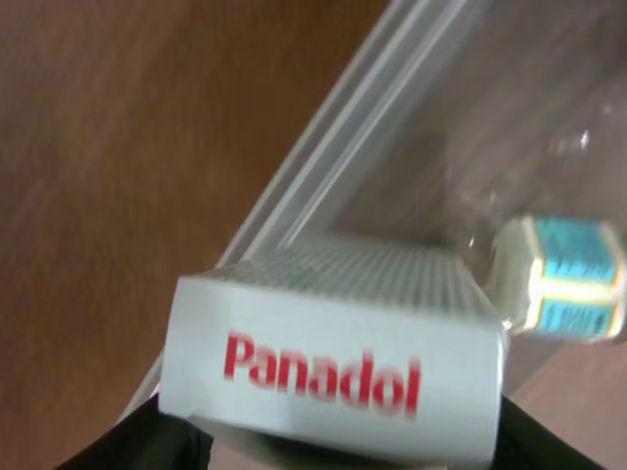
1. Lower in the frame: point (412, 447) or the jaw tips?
Point (412, 447) is lower in the frame.
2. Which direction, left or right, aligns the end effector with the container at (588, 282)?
Should be right.
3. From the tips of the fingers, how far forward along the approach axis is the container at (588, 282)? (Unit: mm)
Approximately 44 millimeters.
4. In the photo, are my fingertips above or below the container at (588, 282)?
In the photo, the fingertips are below the container at (588, 282).
